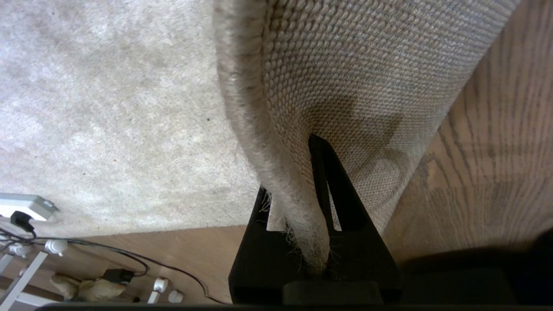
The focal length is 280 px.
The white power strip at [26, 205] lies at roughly 58.6 centimetres from the camera.
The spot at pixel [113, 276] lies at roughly 102.5 centimetres from the camera.
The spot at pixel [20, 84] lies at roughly 34.0 centimetres from the camera.
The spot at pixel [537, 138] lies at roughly 28.1 centimetres from the camera.
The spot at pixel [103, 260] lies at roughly 96.5 centimetres from the camera.
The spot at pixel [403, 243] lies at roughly 48.9 centimetres from the camera.
